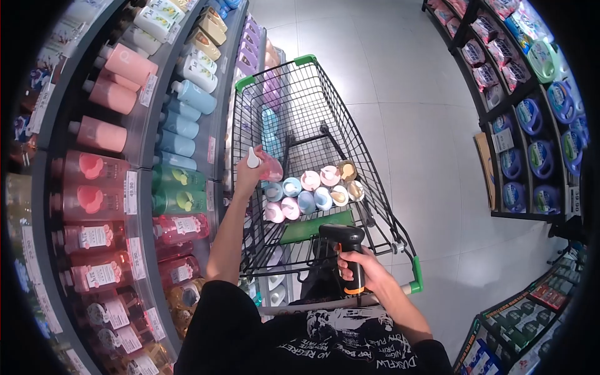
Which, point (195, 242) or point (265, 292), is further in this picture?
point (265, 292)

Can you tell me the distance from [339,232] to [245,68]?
0.989m

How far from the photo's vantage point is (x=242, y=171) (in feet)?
1.561

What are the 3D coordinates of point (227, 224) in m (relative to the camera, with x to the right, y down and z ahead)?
(-0.166, 0.078, 0.408)

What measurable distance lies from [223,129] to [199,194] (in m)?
0.266

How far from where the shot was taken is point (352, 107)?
4.496 ft

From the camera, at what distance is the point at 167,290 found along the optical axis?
0.459 metres

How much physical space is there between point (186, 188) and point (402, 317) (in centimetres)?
69.5

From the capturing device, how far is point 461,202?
1064 mm

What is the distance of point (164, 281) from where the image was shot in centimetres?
47.1

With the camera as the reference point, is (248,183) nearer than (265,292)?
Yes

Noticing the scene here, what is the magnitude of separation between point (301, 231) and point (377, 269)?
380mm

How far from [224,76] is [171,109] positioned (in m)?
0.283

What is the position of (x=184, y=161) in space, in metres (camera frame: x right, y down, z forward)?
(-0.430, -0.105, 0.613)

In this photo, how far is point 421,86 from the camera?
1.144m

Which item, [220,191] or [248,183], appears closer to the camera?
[248,183]

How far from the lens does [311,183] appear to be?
72.6 centimetres

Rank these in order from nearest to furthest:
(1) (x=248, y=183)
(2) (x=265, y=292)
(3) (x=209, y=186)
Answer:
(1) (x=248, y=183)
(3) (x=209, y=186)
(2) (x=265, y=292)

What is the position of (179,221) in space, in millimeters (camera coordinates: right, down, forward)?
(-376, 99, 504)

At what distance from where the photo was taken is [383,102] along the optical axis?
1.246 m

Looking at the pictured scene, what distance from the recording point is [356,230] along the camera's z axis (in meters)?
0.379

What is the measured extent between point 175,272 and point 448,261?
1.638m

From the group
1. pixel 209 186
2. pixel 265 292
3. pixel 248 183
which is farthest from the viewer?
pixel 265 292
